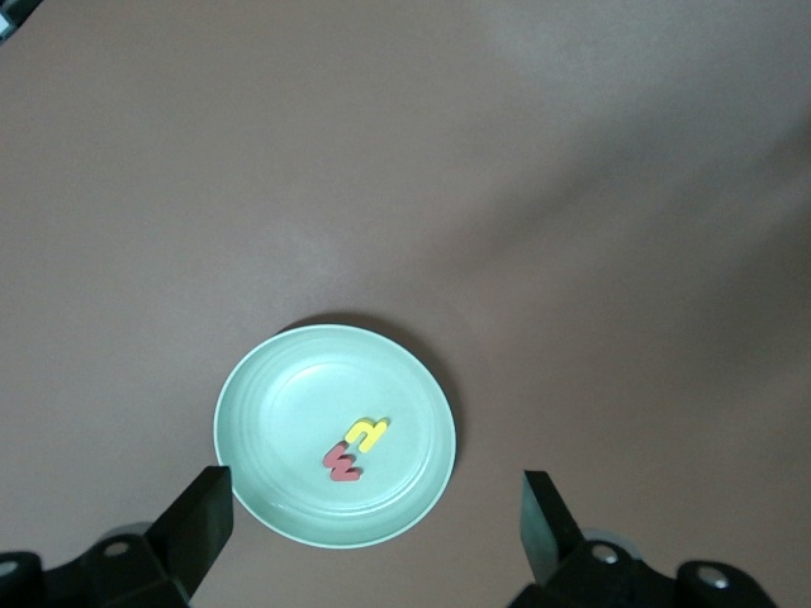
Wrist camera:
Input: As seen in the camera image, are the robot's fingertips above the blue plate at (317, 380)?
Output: nope
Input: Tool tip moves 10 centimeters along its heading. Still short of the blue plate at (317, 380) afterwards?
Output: yep
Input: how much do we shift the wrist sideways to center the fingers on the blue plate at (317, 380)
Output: left 6.7 centimeters
